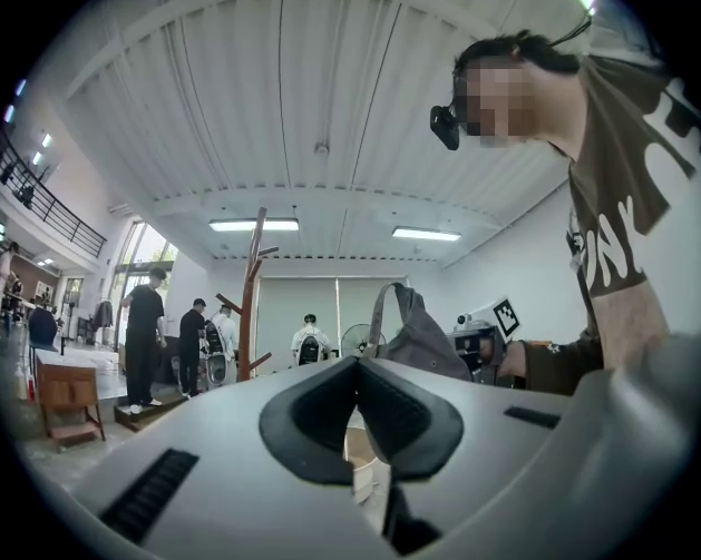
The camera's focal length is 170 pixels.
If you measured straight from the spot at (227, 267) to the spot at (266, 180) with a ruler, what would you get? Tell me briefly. Looks like 2.59 m.
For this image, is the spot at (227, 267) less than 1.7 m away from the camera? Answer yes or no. no
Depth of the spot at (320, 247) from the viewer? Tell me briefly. Roughly 3.24 m.
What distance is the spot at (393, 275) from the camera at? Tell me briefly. About 3.96 m from the camera.
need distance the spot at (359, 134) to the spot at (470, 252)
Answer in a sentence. It comes to 3.43 m.
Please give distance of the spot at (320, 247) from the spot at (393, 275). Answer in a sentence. I get 1.86 m.
